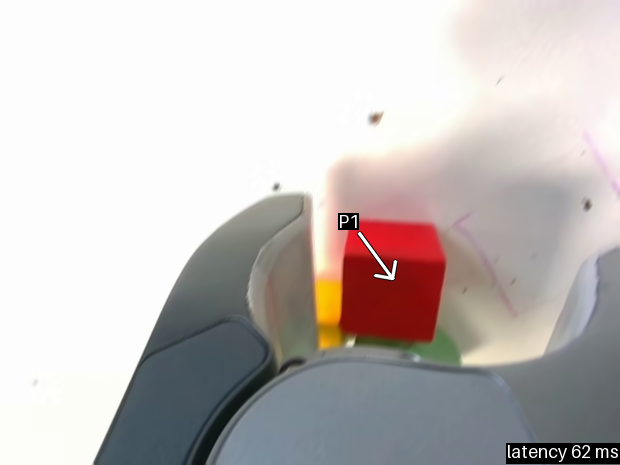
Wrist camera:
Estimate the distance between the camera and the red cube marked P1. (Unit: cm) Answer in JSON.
{"value_cm": 15.4}
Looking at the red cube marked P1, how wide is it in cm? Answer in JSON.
{"value_cm": 4.0}
